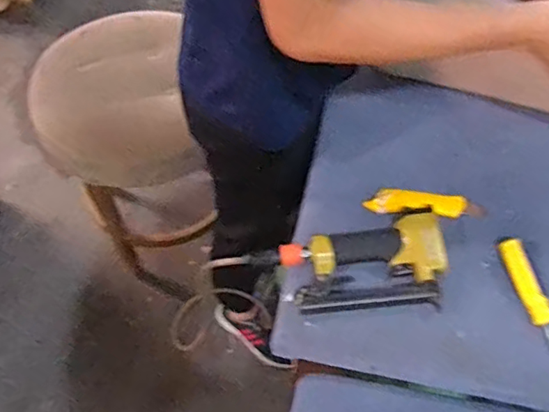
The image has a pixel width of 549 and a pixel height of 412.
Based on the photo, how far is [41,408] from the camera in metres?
1.465

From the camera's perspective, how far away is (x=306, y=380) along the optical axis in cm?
68.5

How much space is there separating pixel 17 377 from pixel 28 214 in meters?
0.497

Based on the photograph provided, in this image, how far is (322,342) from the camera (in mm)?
682

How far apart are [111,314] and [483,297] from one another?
3.903 ft

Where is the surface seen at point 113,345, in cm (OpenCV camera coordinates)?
(-46.2, 40.0, 152.8)

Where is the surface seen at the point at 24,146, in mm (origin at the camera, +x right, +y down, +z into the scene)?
(-868, -206, 1893)

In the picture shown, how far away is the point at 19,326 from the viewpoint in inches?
62.52

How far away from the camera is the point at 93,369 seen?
150.3cm

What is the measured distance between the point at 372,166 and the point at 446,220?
0.478ft

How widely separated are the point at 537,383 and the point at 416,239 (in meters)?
0.226

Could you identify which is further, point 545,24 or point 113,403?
point 113,403

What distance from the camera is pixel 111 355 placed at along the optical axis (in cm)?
151.1

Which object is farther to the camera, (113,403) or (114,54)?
(113,403)

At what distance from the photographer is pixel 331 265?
702mm

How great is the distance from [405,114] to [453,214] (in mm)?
199

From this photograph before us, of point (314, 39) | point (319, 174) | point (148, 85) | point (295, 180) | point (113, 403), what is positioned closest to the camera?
point (314, 39)

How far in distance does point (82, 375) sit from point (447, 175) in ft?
3.853

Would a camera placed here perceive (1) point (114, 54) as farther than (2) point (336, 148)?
Yes

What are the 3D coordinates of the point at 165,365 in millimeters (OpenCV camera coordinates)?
(-303, 444, 1477)

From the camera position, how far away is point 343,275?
0.701 metres

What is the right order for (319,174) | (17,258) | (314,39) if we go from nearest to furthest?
(314,39)
(319,174)
(17,258)

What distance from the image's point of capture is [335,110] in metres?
0.840
